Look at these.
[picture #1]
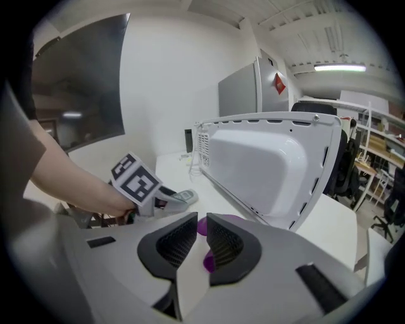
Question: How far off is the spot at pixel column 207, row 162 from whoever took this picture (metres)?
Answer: around 0.40 m

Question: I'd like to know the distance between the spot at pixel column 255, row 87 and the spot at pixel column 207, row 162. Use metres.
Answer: around 0.67 m

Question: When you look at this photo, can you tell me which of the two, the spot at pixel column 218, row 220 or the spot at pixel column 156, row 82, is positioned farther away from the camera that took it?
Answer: the spot at pixel column 156, row 82

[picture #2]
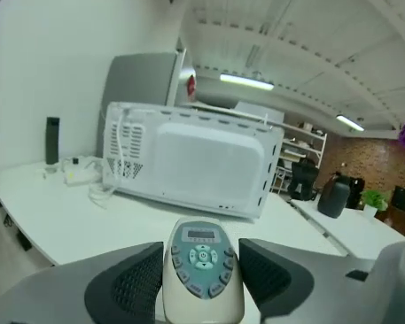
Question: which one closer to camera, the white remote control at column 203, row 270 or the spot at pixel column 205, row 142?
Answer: the white remote control at column 203, row 270

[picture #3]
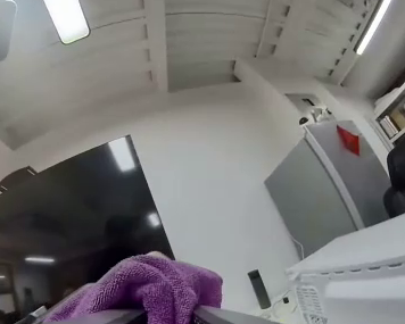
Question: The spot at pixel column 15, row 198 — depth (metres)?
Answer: around 0.47 m

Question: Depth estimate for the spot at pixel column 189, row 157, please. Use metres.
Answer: around 1.36 m

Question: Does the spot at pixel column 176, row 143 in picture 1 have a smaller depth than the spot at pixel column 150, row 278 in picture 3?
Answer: no

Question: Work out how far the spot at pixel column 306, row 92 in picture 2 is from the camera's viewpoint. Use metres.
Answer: around 2.95 m

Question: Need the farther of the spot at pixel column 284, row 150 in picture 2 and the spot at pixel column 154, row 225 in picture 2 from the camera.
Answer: the spot at pixel column 284, row 150 in picture 2

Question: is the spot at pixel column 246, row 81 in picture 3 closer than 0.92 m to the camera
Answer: no

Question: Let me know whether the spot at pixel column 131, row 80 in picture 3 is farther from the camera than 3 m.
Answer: no

